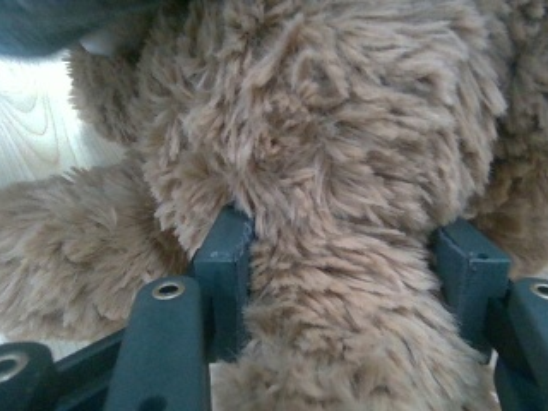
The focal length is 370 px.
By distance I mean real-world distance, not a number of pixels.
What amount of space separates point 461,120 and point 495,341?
46 mm

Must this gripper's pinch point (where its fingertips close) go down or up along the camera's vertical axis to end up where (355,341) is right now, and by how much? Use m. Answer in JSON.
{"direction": "down", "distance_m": 0.021}

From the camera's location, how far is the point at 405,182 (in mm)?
79

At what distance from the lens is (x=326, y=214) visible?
8.1 cm

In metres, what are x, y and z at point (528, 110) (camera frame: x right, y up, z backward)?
(0.059, 0.022, -0.081)

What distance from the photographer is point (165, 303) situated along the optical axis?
67mm

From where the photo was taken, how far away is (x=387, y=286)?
0.078m

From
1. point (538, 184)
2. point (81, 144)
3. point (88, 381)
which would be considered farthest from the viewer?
point (81, 144)

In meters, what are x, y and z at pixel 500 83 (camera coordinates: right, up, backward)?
(0.052, 0.028, -0.080)

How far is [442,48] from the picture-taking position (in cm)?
7.6

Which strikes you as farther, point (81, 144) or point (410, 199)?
point (81, 144)

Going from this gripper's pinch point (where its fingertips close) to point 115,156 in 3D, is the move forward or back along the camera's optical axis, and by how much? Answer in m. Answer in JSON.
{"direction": "forward", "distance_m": 0.116}

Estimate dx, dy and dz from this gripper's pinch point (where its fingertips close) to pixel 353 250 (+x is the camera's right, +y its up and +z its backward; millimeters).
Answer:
(0, -3, 32)

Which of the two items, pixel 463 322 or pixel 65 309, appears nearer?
pixel 463 322

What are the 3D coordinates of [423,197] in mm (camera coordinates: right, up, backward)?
(33, 2, -79)

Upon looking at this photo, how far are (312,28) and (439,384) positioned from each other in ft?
0.285

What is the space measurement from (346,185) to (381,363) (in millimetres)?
37

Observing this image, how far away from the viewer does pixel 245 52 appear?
99 millimetres

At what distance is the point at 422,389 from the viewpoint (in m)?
0.068

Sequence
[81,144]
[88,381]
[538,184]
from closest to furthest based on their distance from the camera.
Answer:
[88,381]
[538,184]
[81,144]

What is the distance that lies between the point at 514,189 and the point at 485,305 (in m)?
0.033

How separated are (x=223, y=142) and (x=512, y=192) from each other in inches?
2.80

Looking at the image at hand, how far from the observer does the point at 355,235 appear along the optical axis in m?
0.080

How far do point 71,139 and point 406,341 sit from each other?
243 millimetres

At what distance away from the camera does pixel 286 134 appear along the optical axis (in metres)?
0.081

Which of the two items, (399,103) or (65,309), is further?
(65,309)

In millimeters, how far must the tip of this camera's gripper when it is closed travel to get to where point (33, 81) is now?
313
